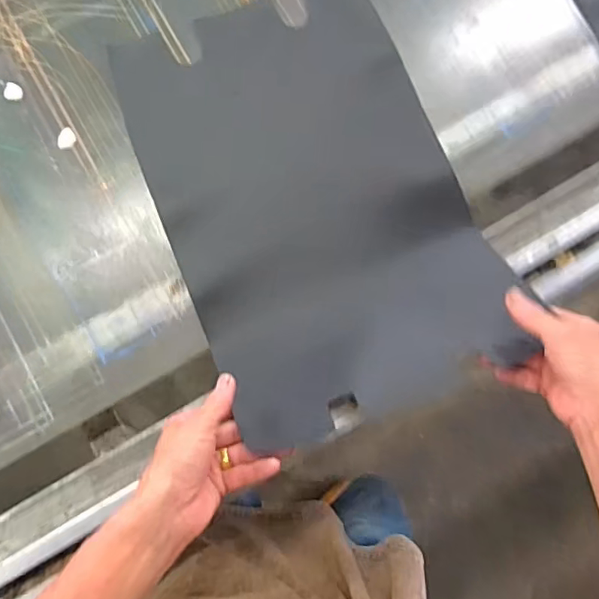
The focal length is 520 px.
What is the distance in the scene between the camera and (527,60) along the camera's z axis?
59.2 centimetres

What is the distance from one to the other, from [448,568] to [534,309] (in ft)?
3.233

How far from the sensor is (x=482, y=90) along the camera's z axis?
0.588 m

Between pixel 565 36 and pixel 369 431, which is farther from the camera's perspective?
pixel 369 431

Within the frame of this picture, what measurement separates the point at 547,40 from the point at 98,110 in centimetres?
50.8

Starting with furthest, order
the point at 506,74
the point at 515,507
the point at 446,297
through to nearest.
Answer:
the point at 515,507 → the point at 506,74 → the point at 446,297

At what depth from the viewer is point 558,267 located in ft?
1.828

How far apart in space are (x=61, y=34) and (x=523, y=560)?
130.1 centimetres

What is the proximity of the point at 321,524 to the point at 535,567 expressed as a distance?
77.7 cm

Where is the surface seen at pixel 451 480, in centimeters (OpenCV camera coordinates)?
(34.2, 40.9, 123.8)

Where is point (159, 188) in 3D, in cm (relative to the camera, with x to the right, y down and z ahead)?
(-15.0, -12.0, 53.6)

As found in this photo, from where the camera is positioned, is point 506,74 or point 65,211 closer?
point 65,211

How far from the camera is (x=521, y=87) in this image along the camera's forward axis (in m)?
0.592

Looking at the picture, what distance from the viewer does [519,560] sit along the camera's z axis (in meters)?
1.190

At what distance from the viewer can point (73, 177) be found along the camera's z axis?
0.531 metres

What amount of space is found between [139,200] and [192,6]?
23.2cm

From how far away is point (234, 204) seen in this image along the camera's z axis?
551 millimetres

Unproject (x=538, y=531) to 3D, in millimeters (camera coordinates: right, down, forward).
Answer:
(504, 489, 1170)

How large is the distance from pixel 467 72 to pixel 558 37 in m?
0.112

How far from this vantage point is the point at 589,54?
1.956 ft

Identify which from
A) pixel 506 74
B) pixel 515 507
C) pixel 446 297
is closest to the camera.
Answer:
pixel 446 297

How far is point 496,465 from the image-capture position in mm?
1200
